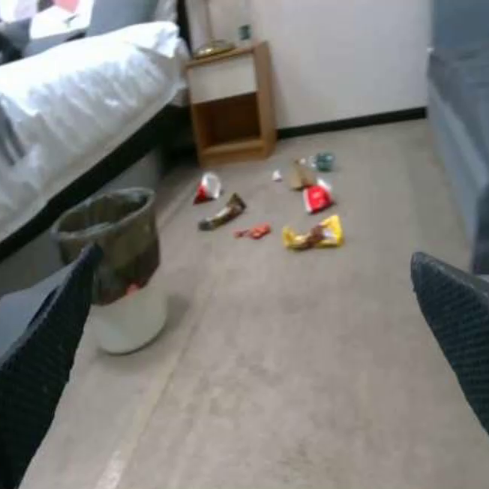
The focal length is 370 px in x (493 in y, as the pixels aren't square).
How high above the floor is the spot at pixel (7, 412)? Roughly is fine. Relative to the floor, the height of the spot at pixel (7, 412) is 444 mm.
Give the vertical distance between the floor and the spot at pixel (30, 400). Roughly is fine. Relative to the floor, the height of the spot at pixel (30, 400) is 441 mm.
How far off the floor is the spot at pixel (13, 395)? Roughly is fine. Relative to the floor, the height of the spot at pixel (13, 395) is 445 mm.
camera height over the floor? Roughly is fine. The camera is 484 mm above the floor.
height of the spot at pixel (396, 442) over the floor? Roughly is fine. Relative to the floor, the height of the spot at pixel (396, 442) is 0 mm.
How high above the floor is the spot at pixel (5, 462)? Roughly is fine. Measured up from the floor, the spot at pixel (5, 462) is at 438 mm.
